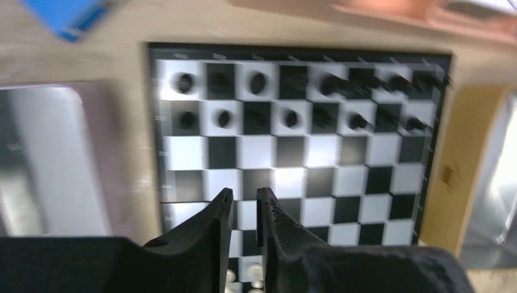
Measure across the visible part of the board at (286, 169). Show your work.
Actual size: about 27.1 cm
Edge pixels: (158, 165), (429, 175)
Size in pixels = sqrt((429 - 158)^2 + (175 - 165)^2) = 271 px
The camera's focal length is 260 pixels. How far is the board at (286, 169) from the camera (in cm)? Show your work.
Distance = focal length * actual size / size in pixels = 260 * 27.1 / 271 = 26.0 cm
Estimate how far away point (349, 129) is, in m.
0.247
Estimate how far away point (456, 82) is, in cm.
26.4
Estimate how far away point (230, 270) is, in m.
0.272
